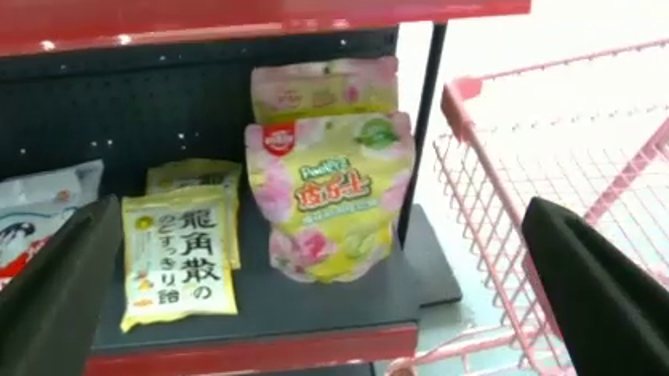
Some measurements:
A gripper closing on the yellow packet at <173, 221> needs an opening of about 120 mm.
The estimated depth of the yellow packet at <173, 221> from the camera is 666 mm.
